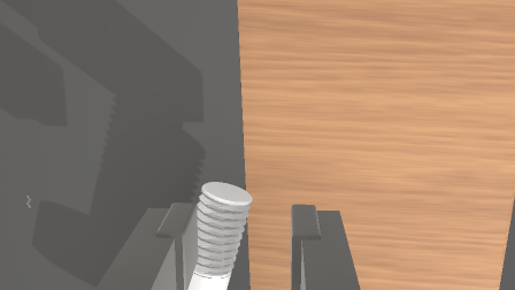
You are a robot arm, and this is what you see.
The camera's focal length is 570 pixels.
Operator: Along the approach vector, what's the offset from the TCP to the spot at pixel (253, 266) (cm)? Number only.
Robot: 3.0
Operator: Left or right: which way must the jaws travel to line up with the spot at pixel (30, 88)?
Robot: left
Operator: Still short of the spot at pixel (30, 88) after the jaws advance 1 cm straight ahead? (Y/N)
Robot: Y
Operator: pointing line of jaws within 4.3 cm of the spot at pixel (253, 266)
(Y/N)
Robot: Y
